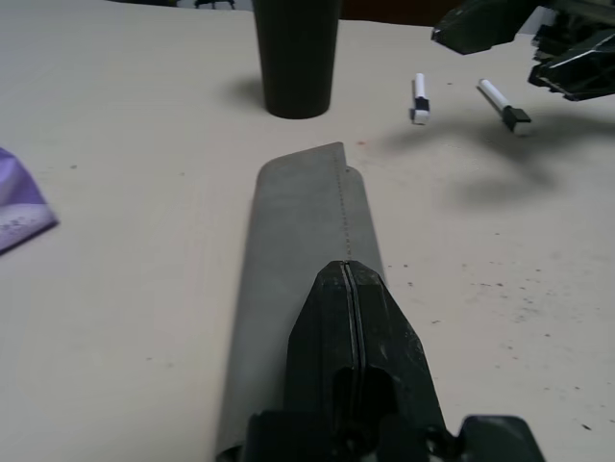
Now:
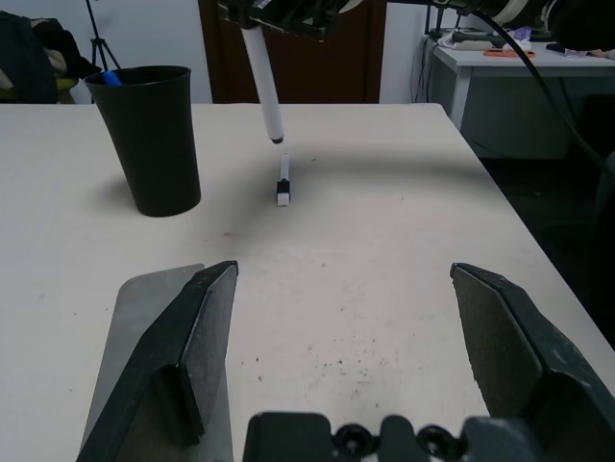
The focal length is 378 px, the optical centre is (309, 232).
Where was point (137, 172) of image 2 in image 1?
[276, 65]
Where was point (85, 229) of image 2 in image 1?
[215, 121]
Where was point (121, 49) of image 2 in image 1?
out of view
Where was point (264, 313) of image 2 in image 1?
[409, 223]
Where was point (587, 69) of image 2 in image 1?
out of view
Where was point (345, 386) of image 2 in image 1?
[508, 309]
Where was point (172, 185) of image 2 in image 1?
[308, 84]
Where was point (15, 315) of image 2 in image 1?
[159, 187]
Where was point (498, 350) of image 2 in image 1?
on the gripper
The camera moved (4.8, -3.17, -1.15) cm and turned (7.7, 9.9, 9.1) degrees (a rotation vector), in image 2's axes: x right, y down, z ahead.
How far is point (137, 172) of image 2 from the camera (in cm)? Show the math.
Same point in image 1: (276, 65)
Lens distortion: small
Without the rotation = (276, 65) rotated by (-7.7, -9.9, -9.1) degrees = (190, 130)
Shift in x = 190 - 137 = 53 px
Pixels from centre = 190 - 309 = -119 px
Depth = (focal length * move right - pixels from centre * move ahead) / shift = (378 * 4.8 - (-119) * (-1.15)) / 53 = (1814.4 - 136.85) / 53 = 1677.55 / 53 = 31.7 cm
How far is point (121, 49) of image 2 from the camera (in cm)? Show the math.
Same point in image 1: out of view, so can't triangulate
Estimated depth ~ 204.2 cm
